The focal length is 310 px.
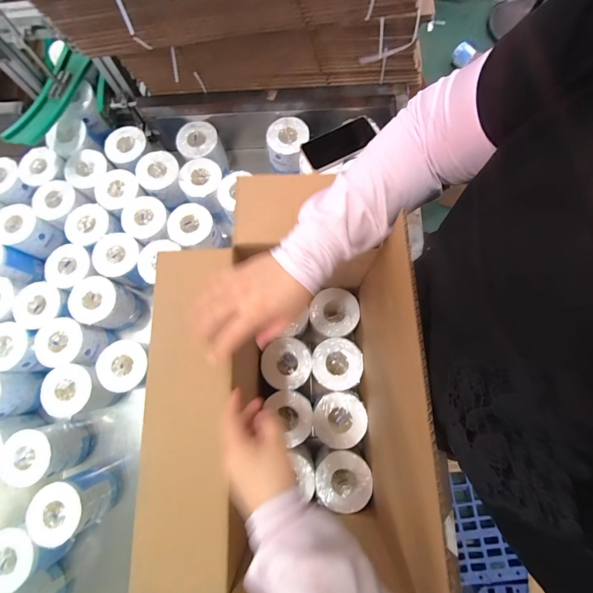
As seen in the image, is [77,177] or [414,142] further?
[77,177]

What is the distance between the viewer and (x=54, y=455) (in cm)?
58.8

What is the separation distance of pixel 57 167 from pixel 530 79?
2.856 ft

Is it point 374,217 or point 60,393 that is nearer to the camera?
point 374,217

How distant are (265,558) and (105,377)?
0.490m

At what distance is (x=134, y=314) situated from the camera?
701mm

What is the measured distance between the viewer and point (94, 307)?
0.629m

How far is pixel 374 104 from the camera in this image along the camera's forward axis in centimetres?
67.9

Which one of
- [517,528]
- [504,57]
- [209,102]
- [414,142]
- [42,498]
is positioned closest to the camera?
[517,528]

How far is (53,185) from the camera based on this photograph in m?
0.697

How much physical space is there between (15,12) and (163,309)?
0.671 meters

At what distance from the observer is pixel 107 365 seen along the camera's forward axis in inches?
23.75

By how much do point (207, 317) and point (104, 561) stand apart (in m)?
0.743

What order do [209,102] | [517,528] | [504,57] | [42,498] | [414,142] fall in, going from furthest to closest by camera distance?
[209,102]
[42,498]
[414,142]
[504,57]
[517,528]

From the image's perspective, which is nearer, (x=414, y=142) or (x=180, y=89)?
(x=414, y=142)

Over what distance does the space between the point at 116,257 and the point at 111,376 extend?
0.243 metres

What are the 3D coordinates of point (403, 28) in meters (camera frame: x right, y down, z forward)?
(0.191, -0.478, 0.555)

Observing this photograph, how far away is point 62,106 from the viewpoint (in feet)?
2.213

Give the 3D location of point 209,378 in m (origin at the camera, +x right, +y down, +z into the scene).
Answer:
(-0.106, 0.099, 0.376)

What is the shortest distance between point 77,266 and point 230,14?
553mm

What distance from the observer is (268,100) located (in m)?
0.674

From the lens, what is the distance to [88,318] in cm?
62.6

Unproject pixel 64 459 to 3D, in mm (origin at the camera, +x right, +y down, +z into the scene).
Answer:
(-459, 324, 616)
